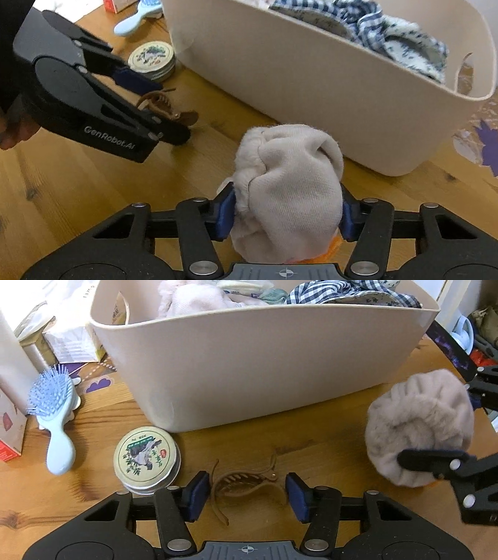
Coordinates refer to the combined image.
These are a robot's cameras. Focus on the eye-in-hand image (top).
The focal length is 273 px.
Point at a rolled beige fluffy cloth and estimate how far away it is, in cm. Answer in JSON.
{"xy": [291, 191], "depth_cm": 10.6}
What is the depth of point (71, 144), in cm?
20.8
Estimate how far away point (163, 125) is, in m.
0.178
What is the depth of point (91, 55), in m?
0.168
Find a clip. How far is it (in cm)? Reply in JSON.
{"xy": [167, 106], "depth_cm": 21.5}
